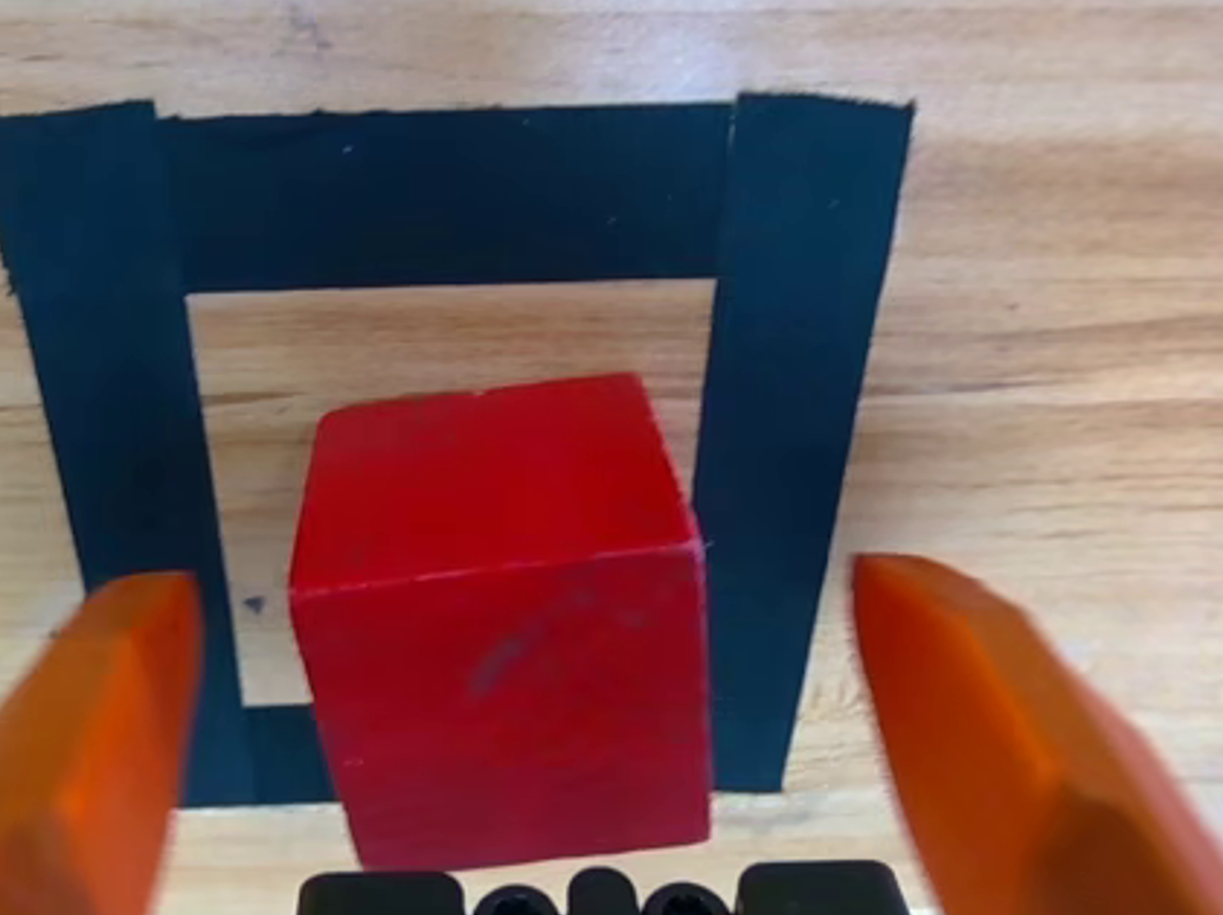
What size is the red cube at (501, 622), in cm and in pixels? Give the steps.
Real span: about 5.4 cm
Edges: (475, 393), (529, 861)
Apparent span = sqrt((529 - 475)^2 + (861 - 393)^2) = 471 px
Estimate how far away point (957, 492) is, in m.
0.150
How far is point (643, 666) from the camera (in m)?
0.110
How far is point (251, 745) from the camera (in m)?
0.171
